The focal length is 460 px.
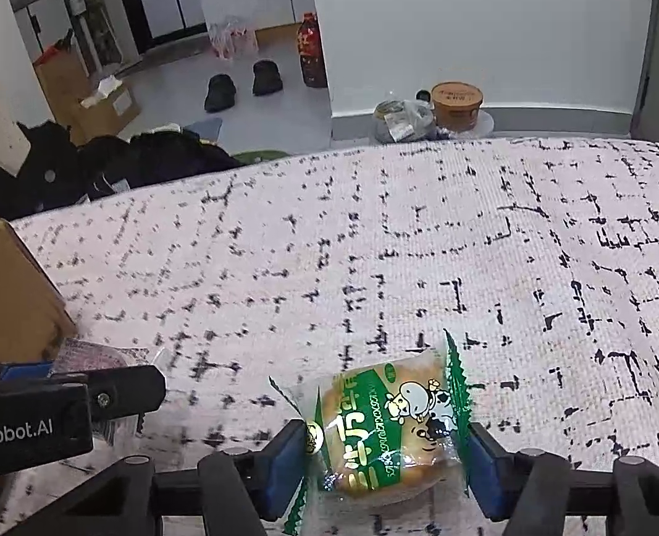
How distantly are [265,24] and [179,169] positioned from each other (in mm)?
1601

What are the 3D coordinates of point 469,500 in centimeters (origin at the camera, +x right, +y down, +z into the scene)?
(5.4, 9.2, 16.1)

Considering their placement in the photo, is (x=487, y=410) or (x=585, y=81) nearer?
(x=487, y=410)

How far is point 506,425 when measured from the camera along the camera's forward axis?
0.178 metres

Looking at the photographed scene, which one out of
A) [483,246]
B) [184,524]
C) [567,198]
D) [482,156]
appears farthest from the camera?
[482,156]

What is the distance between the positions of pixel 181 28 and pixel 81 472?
10.476ft

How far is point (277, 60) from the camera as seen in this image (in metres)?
1.982

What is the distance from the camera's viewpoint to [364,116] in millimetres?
1286

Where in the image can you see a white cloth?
(496, 259)

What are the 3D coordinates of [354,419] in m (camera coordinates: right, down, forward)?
(0.007, 0.046, 0.135)

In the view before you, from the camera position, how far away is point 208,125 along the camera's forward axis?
1.605m

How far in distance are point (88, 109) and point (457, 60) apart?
1411 mm

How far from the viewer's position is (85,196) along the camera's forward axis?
1.101 m

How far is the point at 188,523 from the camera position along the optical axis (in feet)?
0.583

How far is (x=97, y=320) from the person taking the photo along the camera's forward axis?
29.3 cm

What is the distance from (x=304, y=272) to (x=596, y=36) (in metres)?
1.235

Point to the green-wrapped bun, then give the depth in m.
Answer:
(385, 432), 0.130 m

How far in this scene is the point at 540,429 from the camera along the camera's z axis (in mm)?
171

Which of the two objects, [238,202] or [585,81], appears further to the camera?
[585,81]
